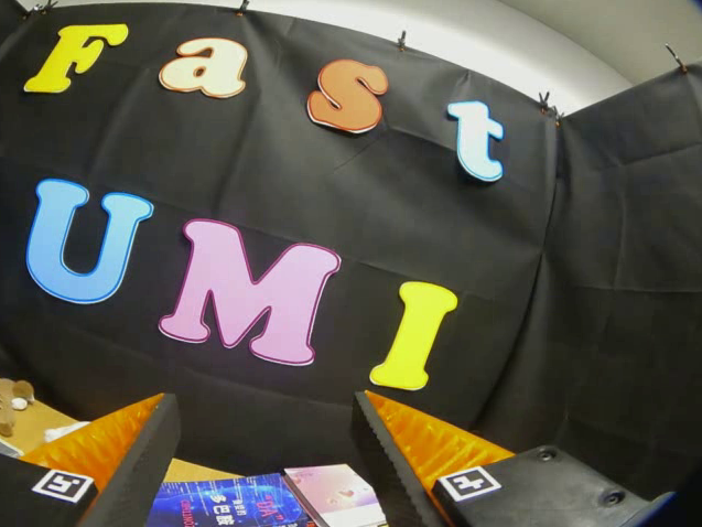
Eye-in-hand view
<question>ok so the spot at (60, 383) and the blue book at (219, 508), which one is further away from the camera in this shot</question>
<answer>Ranking the spot at (60, 383) and the blue book at (219, 508) by depth, the farther comes out as the spot at (60, 383).</answer>
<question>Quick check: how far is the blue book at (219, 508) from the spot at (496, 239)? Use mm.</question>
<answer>The spot at (496, 239) lies at a distance from the blue book at (219, 508) of about 962 millimeters.</answer>
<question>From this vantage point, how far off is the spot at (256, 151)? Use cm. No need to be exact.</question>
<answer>In this image, the depth of the spot at (256, 151) is roughly 80 centimeters.</answer>
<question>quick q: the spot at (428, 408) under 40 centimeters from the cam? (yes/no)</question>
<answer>no</answer>
